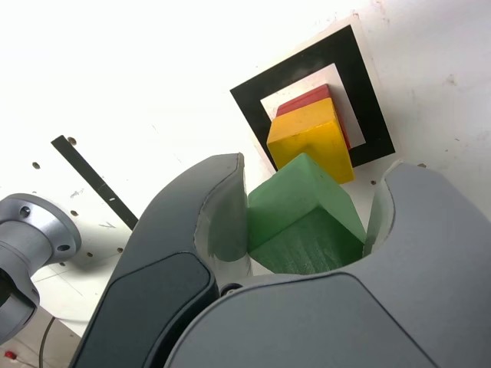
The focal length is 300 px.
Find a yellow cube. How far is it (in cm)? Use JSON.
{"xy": [309, 129], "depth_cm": 16.2}
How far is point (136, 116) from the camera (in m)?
0.266
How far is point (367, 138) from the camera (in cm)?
24.1
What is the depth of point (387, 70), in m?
0.211
